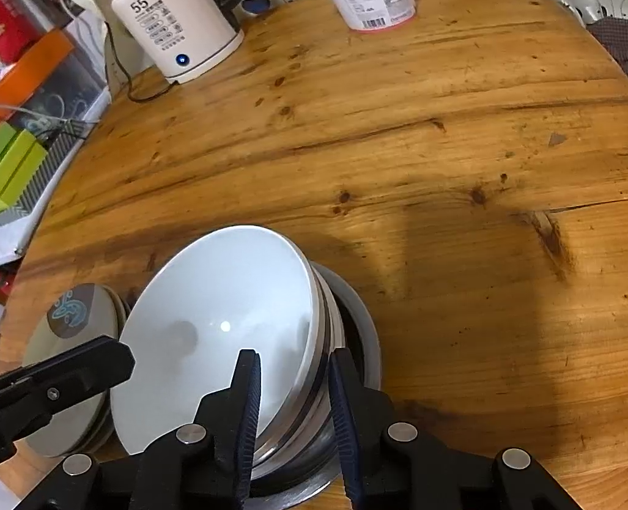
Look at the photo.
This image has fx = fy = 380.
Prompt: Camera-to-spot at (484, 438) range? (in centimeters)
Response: The spot at (484, 438) sits about 14.6cm away.

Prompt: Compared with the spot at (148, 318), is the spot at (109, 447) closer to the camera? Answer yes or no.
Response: No.

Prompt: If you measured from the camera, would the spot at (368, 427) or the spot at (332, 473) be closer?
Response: Going with the spot at (368, 427).

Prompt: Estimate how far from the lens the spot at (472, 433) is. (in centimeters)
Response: 14.9cm, roughly.

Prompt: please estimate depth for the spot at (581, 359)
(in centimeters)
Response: Close to 14.3cm.

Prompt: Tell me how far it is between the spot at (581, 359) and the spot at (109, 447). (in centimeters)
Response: Straight line: 30.1cm.

